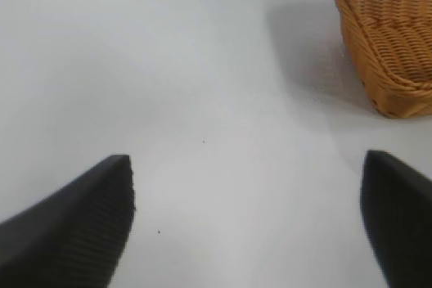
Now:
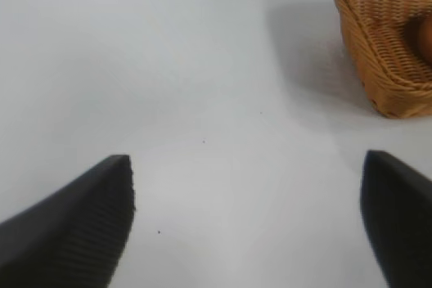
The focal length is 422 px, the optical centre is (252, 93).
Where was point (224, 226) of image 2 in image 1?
[224, 226]
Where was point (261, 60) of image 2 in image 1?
[261, 59]
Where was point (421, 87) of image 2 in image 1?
[422, 87]
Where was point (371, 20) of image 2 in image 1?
[371, 20]
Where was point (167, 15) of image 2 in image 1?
[167, 14]
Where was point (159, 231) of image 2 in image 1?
[158, 231]
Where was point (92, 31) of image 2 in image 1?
[92, 31]
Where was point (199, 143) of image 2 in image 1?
[199, 143]
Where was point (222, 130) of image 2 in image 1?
[222, 130]
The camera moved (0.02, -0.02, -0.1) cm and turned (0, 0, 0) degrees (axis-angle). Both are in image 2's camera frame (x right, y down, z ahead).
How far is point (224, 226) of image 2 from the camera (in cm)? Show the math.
In image 1: (224, 226)
Lens distortion: small
Corrected for the turn = (224, 226) rotated by (0, 0, 0) degrees = (224, 226)
Shift in x = 224 - 224 = 0 px, too small to triangulate
Depth ≈ 36.3 cm
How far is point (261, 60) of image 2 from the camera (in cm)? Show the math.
In image 1: (261, 59)
Lens distortion: small
Corrected for the turn = (261, 59) rotated by (0, 0, 0) degrees = (261, 59)
Shift in y = 59 - 60 = -1 px, too small to triangulate
Depth ≈ 49.3 cm
